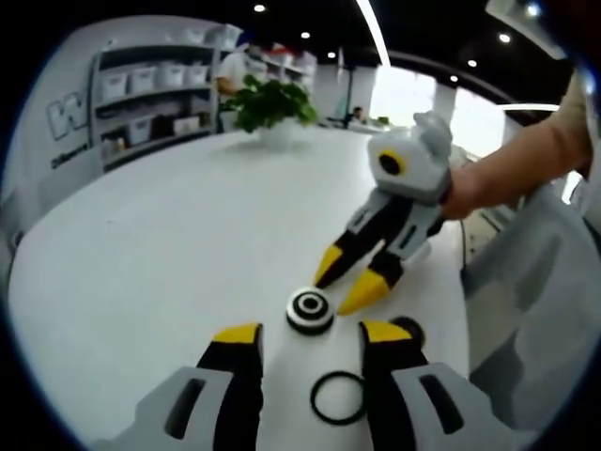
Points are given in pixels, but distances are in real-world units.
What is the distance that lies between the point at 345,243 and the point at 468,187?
0.159 meters

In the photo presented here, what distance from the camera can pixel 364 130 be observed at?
2833mm

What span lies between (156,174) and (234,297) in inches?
21.45

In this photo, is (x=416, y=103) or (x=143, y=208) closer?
(x=143, y=208)

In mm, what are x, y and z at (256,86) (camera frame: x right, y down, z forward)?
(-193, -553, 605)

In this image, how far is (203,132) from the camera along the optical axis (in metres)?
2.149

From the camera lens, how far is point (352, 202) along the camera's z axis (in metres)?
0.376

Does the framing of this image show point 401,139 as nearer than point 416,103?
Yes

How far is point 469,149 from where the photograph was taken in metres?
3.381

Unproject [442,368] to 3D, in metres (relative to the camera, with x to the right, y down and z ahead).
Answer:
(0.054, 0.054, 0.051)

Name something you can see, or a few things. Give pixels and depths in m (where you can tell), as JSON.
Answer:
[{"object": "ring", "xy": [338, 396]}, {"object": "wheel", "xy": [310, 310], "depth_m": 0.156}]

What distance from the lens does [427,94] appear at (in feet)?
10.641

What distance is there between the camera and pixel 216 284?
19.2cm

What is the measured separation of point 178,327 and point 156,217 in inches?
9.22

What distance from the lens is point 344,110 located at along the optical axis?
5.592 ft

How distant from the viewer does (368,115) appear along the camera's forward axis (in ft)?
13.548

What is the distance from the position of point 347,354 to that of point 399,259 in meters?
0.091

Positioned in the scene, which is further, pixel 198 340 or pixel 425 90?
pixel 425 90
